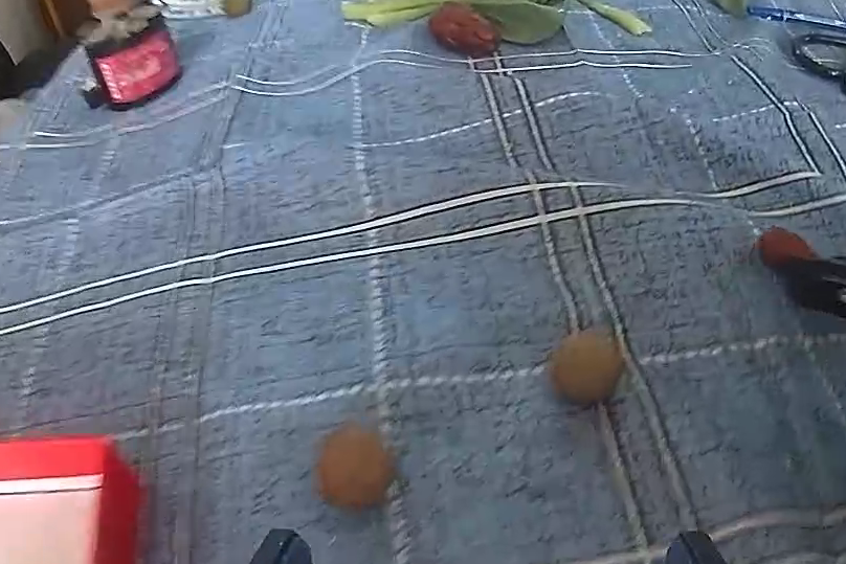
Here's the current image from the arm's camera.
Operator: Please compute the straight-line distance between the red-rimmed white tray at [38, 534] and the brown round fruit at [585, 368]. Roughly is fine. Write numbers in words.
Robot: Twenty centimetres
Operator: The brown round fruit at [585, 368] less wide than 4.1 centimetres?
Robot: Yes
Operator: How far into the scene is the brown round fruit at [585, 368], counting from the camera? Roughly is fine. Write numbers in words.
Robot: Twenty centimetres
